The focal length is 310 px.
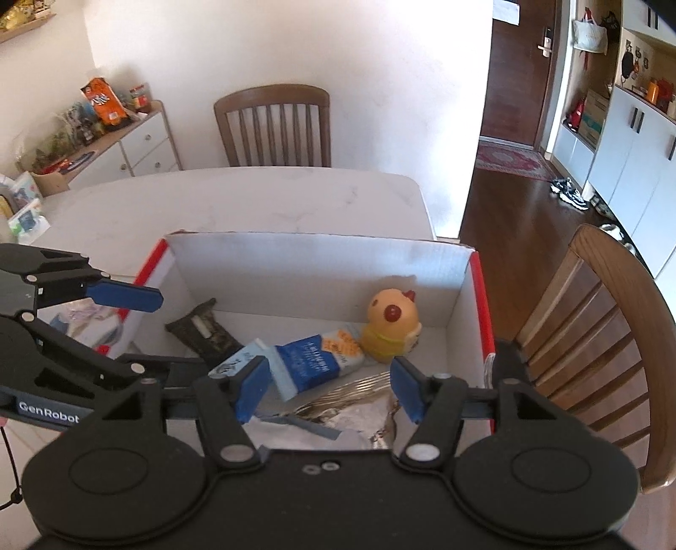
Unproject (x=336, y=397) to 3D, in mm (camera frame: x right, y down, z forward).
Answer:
(4, 79, 222)

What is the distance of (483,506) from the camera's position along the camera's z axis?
0.124 feet

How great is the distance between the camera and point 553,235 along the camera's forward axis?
1527 millimetres

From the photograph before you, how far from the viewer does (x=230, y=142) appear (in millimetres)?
1102

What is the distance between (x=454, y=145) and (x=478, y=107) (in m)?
0.184

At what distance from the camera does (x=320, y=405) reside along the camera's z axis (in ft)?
0.719

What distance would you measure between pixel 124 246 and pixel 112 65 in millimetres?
1175

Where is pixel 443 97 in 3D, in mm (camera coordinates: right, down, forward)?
(396, -678, 911)

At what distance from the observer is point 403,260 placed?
248mm

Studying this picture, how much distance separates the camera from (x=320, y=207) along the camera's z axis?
17.97 inches

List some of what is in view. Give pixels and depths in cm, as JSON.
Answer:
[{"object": "yellow chick toy", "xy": [393, 326], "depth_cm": 23.6}, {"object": "blue-and-white packet", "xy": [317, 364], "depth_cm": 25.6}, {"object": "black packet", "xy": [203, 330], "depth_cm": 26.6}, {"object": "white marble table", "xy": [254, 199], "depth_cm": 48.5}, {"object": "silver foil pouch", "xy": [351, 402], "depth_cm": 21.9}, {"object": "sideboard", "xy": [127, 144], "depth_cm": 89.4}]

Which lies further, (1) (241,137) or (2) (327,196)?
(1) (241,137)

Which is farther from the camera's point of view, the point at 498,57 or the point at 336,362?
the point at 498,57

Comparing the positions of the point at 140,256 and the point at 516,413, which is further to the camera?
the point at 140,256

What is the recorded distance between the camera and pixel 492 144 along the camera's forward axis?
228.3 centimetres

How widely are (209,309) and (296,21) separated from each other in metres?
1.040

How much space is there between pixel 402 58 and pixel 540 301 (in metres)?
0.872

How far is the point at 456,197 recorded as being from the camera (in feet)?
3.978
